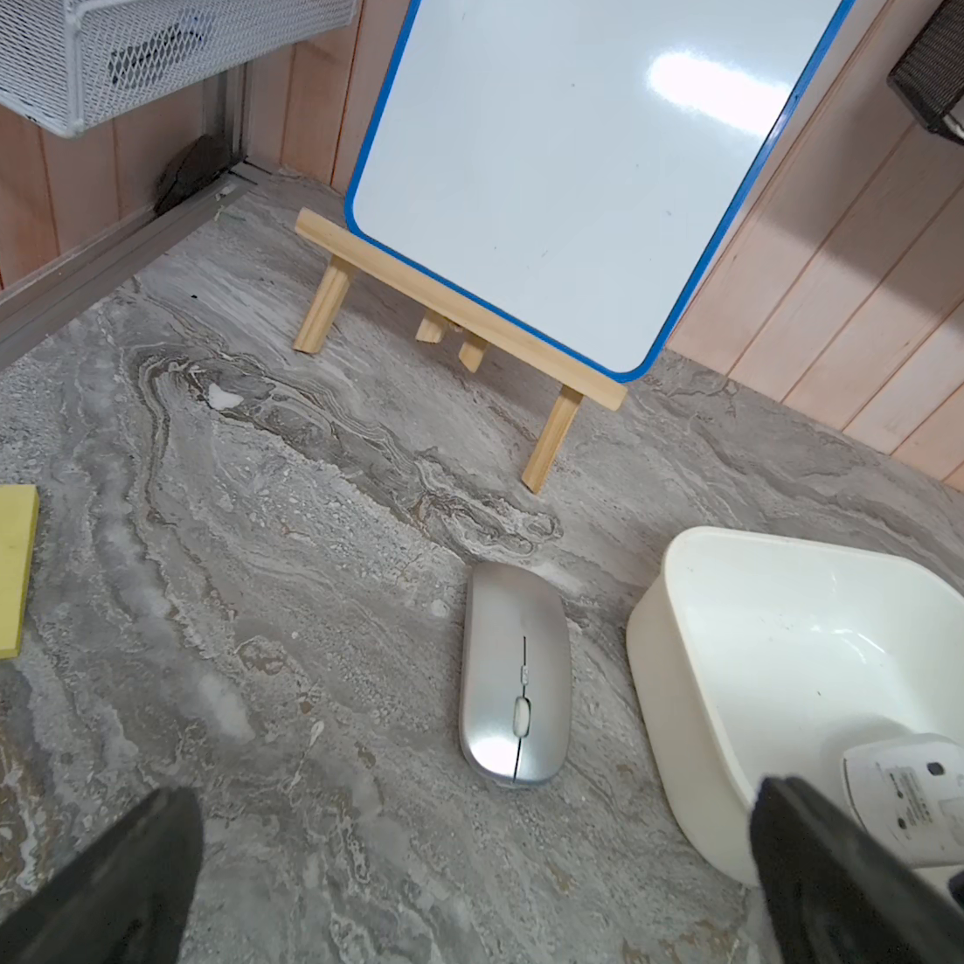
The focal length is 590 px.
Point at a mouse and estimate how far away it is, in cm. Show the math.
Position in the image: (518, 662)
Endpoints: (512, 784), (522, 569)
Size in pixels = √((522 − 512)² + (784 − 569)²) = 215 px
Physical size ≈ 10.1 cm
Distance from the camera = focal length × physical size / size in pixels = 590 × 10.1 / 215 = 27.7 cm
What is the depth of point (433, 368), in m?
0.437
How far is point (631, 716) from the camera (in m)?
0.312
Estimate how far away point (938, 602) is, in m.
0.371
